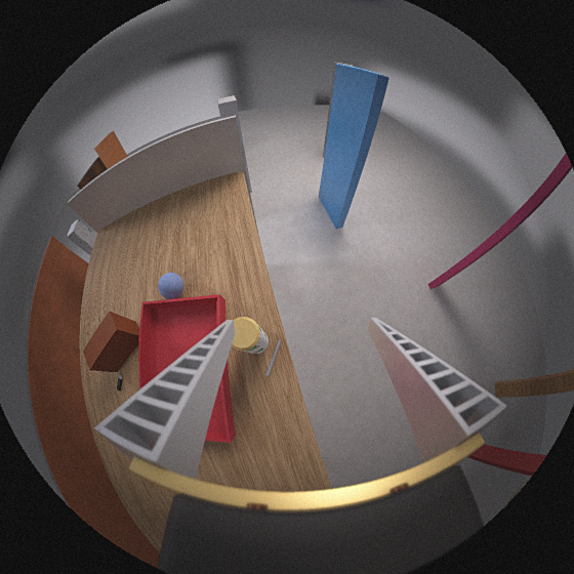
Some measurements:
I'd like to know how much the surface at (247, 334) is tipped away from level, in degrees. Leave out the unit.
0
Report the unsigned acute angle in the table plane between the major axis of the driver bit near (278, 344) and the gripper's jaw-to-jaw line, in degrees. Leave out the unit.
72
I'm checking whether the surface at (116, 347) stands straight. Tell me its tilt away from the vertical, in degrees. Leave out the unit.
0
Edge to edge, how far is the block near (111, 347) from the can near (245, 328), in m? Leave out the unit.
0.283
